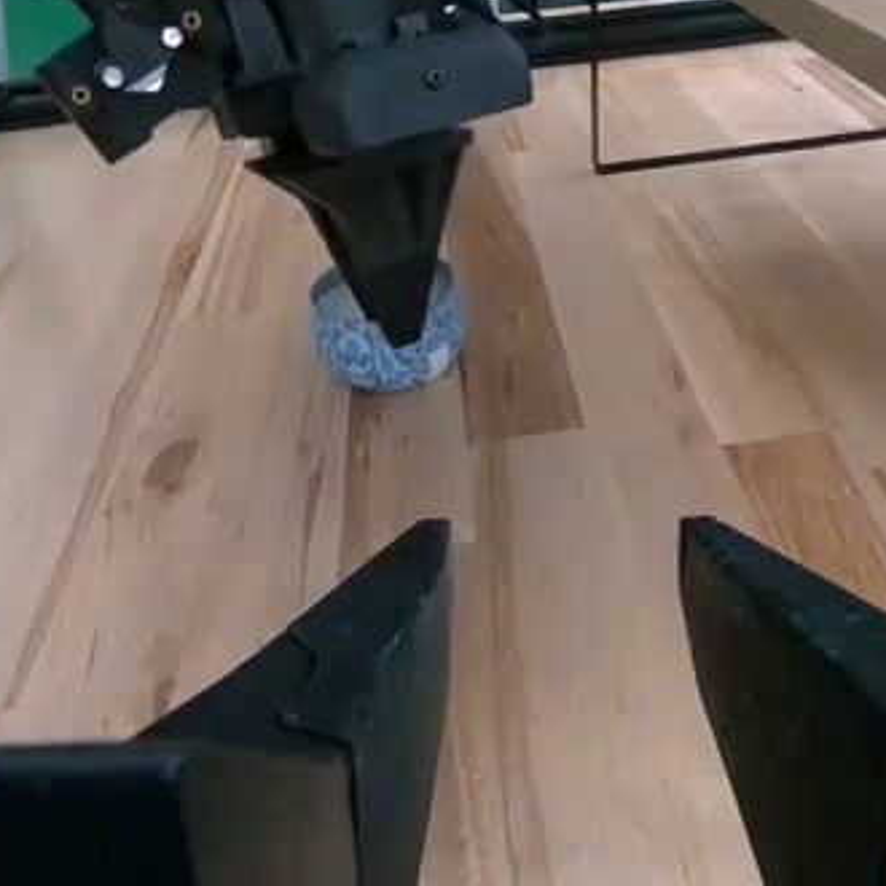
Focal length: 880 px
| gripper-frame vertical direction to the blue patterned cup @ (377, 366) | down |
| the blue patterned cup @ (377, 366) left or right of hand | left |
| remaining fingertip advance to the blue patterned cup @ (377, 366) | 0.222 metres |
